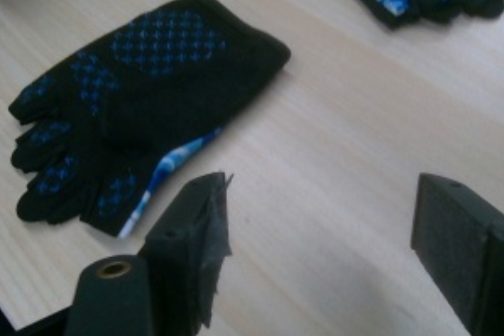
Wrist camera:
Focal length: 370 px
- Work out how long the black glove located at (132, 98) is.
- Probably 13.3 cm.
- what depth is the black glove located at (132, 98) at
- Its depth is about 16.2 cm.
